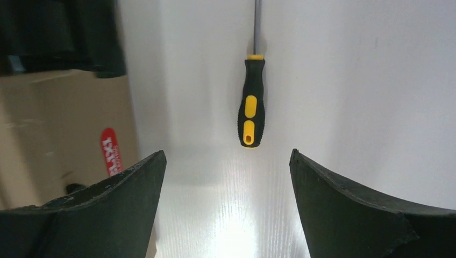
Q: Determine the left-right offset of the red sticker seen at (110, 152) from the fingertips.
(1) 0.122 metres to the right (2) 0.122 metres to the left
A: (2)
Q: Does the TCP fall short of the red sticker seen at (110, 152) after 0.07 metres along its heading?
(1) Yes (2) No
A: (2)
